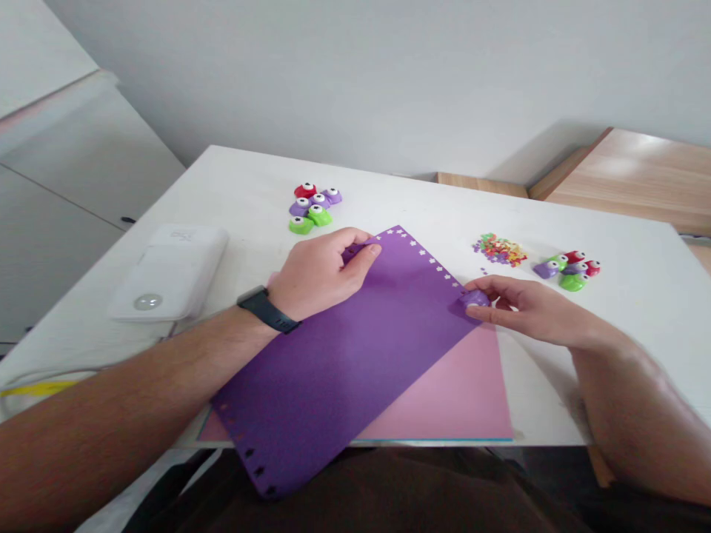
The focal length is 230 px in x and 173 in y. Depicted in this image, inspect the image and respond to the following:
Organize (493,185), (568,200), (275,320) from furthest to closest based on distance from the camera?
(493,185) → (568,200) → (275,320)

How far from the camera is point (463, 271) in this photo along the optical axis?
0.33 meters

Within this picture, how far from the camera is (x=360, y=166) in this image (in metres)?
0.91

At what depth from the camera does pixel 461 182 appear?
0.86 meters

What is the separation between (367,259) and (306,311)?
91 mm

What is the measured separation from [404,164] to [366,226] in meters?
0.70

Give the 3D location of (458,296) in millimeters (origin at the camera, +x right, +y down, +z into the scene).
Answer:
(132, 51, 279)

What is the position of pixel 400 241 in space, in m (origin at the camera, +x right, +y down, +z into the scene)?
(0.052, -0.039, 0.263)

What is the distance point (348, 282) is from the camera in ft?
0.75

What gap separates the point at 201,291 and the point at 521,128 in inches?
47.63

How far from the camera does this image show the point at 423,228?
1.221 feet

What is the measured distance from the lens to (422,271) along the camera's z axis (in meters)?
0.27

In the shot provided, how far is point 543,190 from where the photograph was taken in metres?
0.76

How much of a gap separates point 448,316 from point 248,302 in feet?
0.74

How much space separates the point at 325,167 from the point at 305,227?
0.648ft

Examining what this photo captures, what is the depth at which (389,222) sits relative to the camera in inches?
14.83

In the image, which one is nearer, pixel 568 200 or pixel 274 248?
pixel 274 248

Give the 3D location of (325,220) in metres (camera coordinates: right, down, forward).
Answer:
(-0.043, -0.090, 0.350)

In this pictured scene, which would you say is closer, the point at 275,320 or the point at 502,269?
the point at 275,320

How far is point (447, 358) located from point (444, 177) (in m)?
0.90

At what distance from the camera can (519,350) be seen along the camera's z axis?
272 millimetres

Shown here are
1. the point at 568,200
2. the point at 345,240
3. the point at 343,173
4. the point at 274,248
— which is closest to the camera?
the point at 345,240

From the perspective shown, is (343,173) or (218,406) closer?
(218,406)
